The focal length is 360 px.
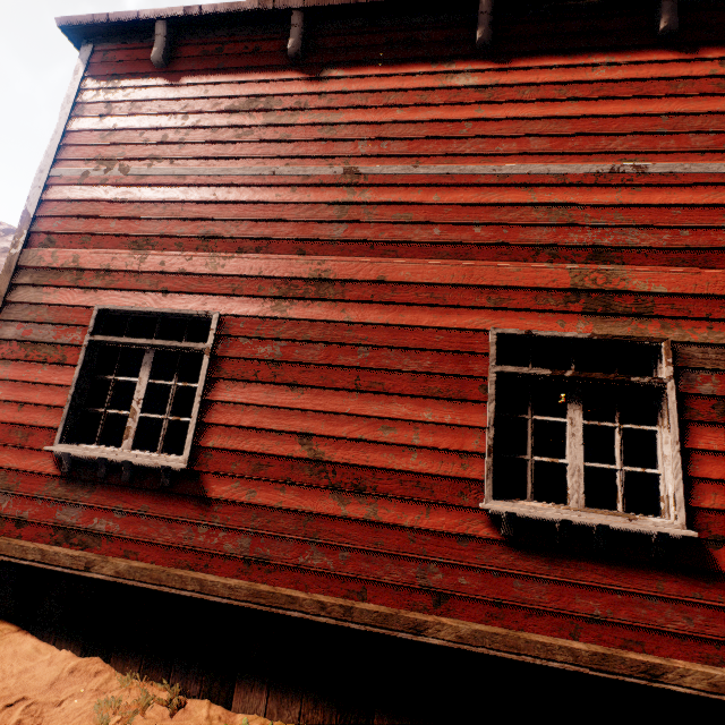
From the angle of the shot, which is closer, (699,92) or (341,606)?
(341,606)

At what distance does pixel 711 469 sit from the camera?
9.00ft

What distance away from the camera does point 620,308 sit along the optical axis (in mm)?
3109

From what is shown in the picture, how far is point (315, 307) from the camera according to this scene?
11.5 ft

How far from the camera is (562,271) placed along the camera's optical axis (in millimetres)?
3250

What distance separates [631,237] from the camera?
325 cm

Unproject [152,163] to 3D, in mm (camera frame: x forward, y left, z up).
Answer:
(4215, 2443, 2312)

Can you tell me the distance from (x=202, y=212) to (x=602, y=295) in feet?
13.3

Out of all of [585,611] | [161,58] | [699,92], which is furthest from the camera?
[161,58]

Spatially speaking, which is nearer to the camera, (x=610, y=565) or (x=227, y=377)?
(x=610, y=565)

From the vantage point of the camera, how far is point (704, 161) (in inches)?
130

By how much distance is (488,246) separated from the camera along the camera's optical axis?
342cm

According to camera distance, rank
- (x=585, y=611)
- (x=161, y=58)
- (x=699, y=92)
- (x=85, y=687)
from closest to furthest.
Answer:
(x=585, y=611) < (x=85, y=687) < (x=699, y=92) < (x=161, y=58)

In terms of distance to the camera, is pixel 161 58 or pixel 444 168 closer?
pixel 444 168

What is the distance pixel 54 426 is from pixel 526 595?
4484mm

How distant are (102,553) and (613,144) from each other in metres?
6.05

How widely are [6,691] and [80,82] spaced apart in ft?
21.3

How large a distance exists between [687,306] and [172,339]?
482 centimetres

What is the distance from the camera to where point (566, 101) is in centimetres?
367

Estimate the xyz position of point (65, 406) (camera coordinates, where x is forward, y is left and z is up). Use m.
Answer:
(3.57, 2.93, -0.43)

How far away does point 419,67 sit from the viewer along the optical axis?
4.02m

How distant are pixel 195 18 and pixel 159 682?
23.0 feet

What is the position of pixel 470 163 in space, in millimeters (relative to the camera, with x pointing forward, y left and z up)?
(3637, -1085, 1995)
